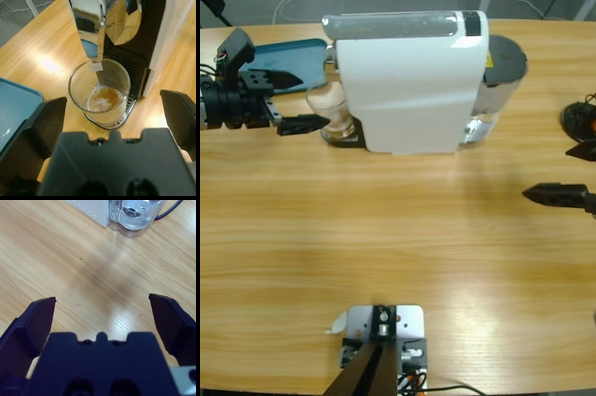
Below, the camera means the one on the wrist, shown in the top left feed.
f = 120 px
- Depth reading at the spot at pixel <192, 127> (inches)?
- 2.7 inches
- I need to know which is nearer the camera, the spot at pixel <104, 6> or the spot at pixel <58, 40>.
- the spot at pixel <104, 6>
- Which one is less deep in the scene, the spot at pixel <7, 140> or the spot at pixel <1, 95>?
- the spot at pixel <7, 140>
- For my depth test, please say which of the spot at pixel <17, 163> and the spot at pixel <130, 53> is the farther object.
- the spot at pixel <130, 53>
